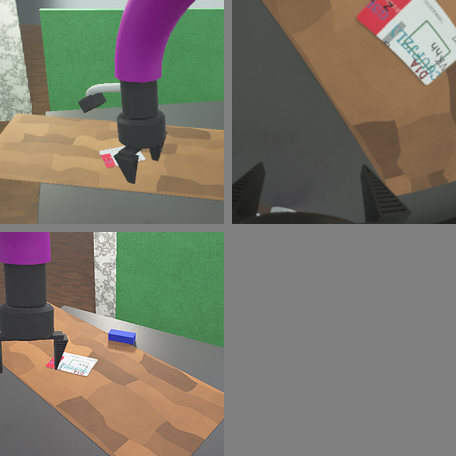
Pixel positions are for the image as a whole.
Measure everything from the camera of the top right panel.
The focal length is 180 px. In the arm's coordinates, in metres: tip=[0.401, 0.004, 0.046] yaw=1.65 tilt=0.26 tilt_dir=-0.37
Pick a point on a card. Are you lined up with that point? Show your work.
Card: pixel (415, 30)
Going straight down, the gripper lands at: (323, 112)
Offset right in the image: about 0.068 m
Offset up in the image: about 0.092 m
Image right, in the arm's axes = (cos(yaw), sin(yaw)) = (cos(1.65), sin(1.65)) = (-0.079, 0.997)
Image up, in the arm's axes = (-sin(yaw), cos(yaw)) = (-0.997, -0.079)
Move = offset right * image right + offset up * image up = 0.068 * (-0.079, 0.997) + 0.092 * (-0.997, -0.079) = (-0.097, 0.061) m
New position = tip + move = (0.401, 0.004) + (-0.097, 0.061) = (0.304, 0.065) m
Distance to move = sqrt((-0.097)^2 + 0.061^2) = 0.115 m
Lined up (within 0.02 m)? 0.115 >= 0.02, so no
